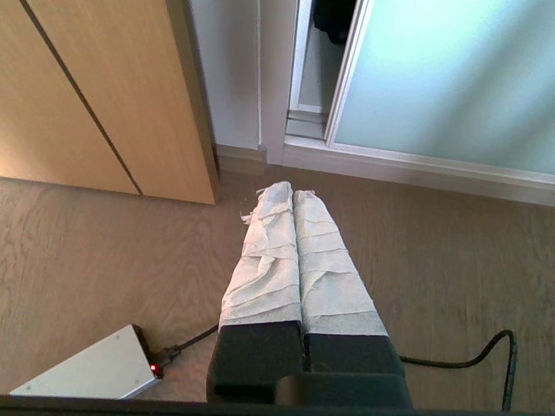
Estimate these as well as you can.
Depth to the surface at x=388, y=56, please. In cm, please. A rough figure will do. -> It's roughly 55 cm from the lens.
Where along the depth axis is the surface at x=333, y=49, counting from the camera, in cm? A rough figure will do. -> It's 86 cm away.
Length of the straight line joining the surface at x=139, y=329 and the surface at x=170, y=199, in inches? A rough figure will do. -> approx 10 in
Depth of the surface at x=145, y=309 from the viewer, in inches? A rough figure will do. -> Roughly 26 in from the viewpoint.
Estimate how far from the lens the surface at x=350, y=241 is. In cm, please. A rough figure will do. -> Roughly 74 cm from the viewpoint.
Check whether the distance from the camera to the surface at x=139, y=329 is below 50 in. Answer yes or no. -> yes
